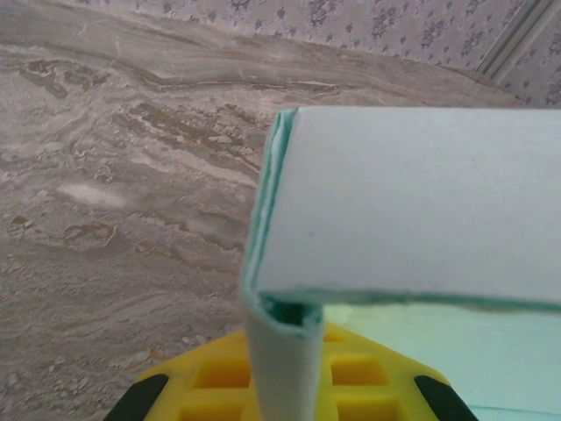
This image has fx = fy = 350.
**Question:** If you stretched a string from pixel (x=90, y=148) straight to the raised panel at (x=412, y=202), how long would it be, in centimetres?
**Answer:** 20.6 cm

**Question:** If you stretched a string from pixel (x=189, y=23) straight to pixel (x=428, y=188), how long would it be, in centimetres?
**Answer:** 39.8 cm

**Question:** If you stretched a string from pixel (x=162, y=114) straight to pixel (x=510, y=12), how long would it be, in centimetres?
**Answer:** 68.6 cm

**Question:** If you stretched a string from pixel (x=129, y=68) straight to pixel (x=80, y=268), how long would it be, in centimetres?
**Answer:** 18.7 cm

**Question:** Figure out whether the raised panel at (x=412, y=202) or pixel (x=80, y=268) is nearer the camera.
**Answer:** the raised panel at (x=412, y=202)

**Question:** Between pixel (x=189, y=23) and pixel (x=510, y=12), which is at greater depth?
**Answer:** pixel (x=510, y=12)

